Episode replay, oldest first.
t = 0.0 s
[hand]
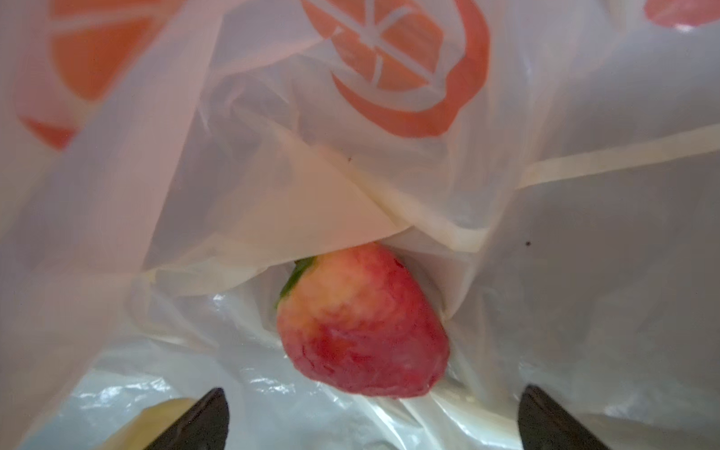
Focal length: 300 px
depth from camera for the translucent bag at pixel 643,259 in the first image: 110 millimeters, roughly.
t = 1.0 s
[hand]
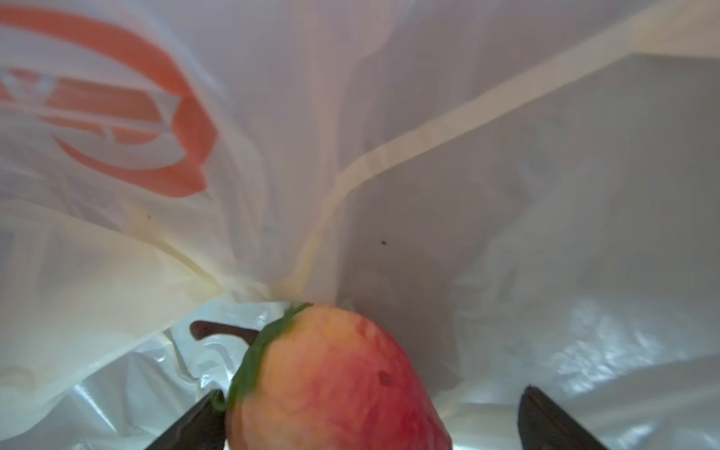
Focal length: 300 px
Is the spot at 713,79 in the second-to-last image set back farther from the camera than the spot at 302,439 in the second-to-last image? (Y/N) N
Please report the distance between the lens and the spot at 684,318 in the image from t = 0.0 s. Roughly 105 millimeters.
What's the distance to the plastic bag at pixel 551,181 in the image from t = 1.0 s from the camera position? Roughly 110 millimeters from the viewpoint.
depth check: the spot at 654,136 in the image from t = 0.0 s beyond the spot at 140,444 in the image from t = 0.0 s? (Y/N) Y
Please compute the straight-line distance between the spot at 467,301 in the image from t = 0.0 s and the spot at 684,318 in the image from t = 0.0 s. I get 76 millimeters.
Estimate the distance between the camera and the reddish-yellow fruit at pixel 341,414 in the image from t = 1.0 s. It's 82 millimeters away.
